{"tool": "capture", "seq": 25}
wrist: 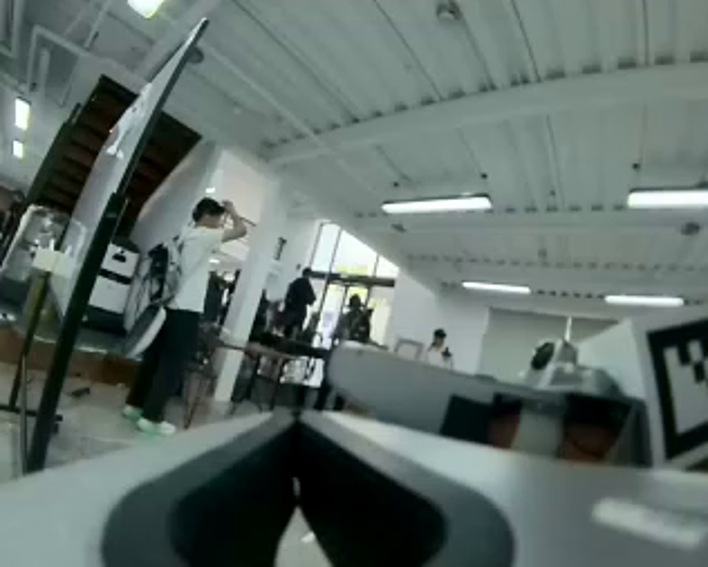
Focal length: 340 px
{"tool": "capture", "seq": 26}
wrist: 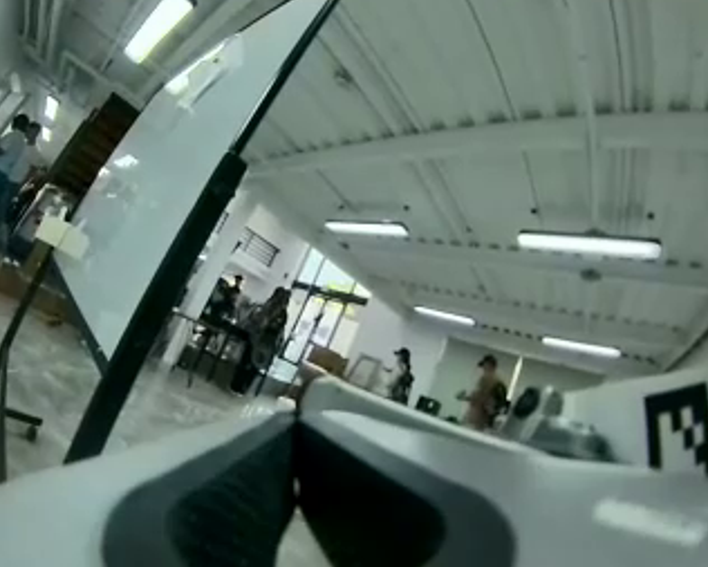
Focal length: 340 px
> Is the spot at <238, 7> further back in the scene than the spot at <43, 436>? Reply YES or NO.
YES
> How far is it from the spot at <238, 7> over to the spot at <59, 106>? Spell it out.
four hundred nine centimetres
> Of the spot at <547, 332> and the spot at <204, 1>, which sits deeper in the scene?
the spot at <547, 332>
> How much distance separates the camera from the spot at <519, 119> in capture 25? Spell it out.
two hundred thirty centimetres
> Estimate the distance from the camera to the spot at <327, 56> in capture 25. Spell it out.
two hundred five centimetres
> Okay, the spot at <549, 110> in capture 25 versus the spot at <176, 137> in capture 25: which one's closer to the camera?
the spot at <549, 110> in capture 25
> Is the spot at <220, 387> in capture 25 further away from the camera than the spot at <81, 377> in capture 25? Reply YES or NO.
YES
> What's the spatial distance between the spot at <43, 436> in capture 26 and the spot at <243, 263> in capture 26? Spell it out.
three hundred thirty-four centimetres
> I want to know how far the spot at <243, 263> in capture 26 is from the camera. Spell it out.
four hundred thirty-two centimetres
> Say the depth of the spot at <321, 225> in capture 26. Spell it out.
four hundred sixty-eight centimetres
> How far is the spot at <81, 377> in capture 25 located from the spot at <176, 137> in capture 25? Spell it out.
two hundred fifty-nine centimetres
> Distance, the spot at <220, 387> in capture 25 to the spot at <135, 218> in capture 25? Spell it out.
two hundred fifty centimetres
